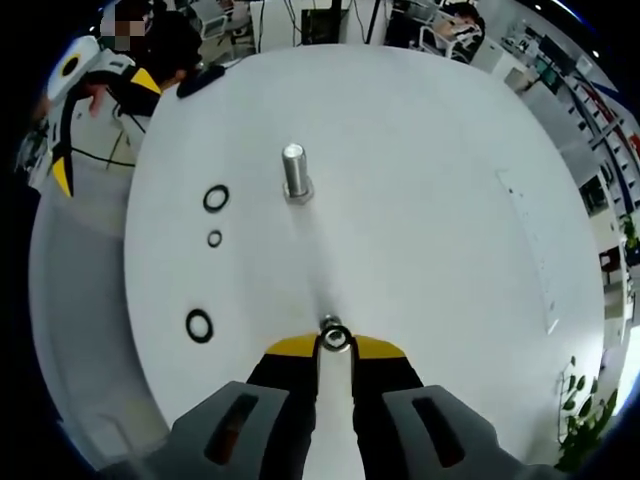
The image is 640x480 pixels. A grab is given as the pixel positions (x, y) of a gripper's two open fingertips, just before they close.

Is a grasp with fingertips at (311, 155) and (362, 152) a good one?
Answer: No

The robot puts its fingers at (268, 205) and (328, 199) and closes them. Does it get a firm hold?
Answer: No

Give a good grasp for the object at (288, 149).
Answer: [[274, 177], [318, 171]]

